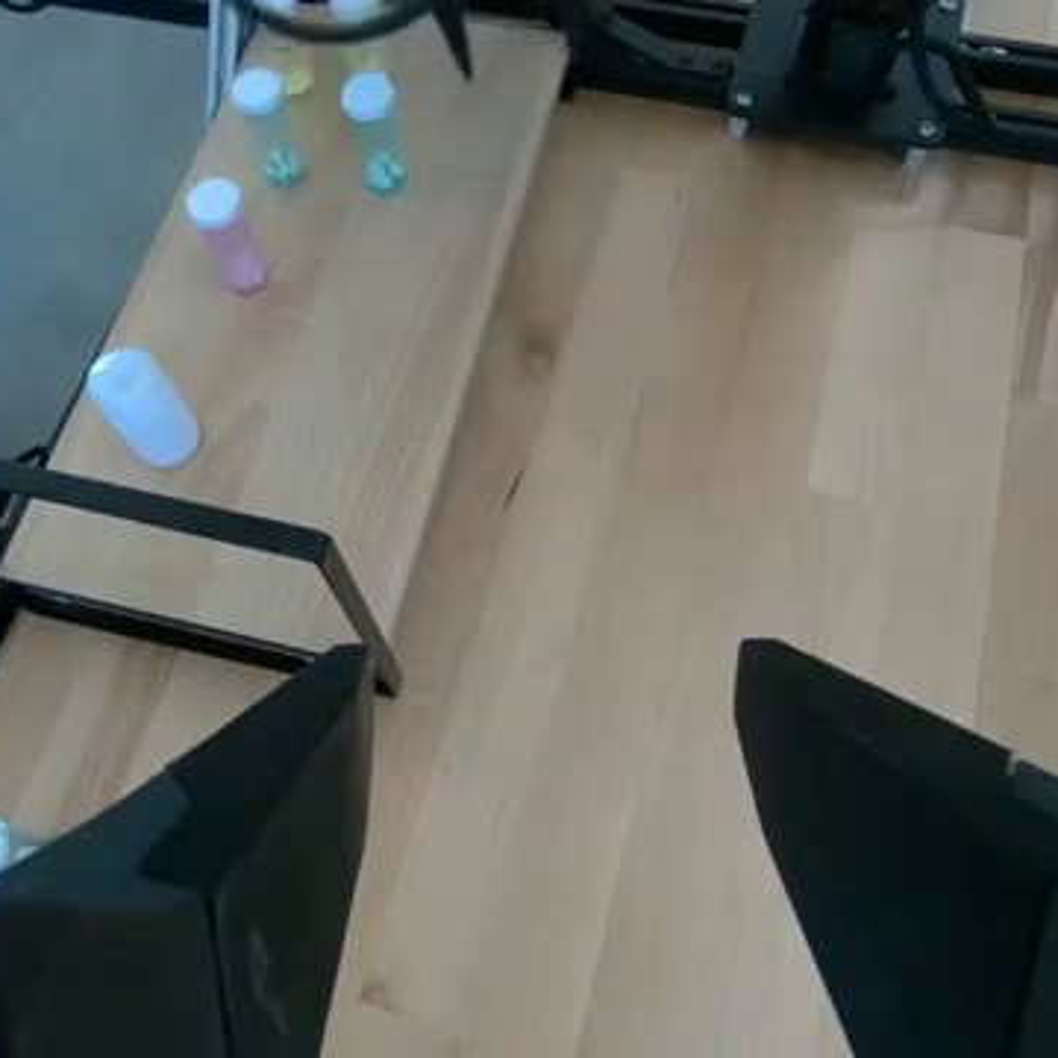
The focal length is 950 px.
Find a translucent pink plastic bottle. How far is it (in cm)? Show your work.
Location: (216, 204)
Opposite edges: (206, 179), (244, 291)
Apparent size = sqrt((244 - 206)**2 + (291 - 179)**2) = 118 px
True size ~ 6.2 cm
Depth = focal length * true size / apparent size = 950 * 6.2 / 118 = 49.9 cm
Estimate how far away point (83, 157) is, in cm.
181.1
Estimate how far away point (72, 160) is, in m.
1.811
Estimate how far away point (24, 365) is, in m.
1.621
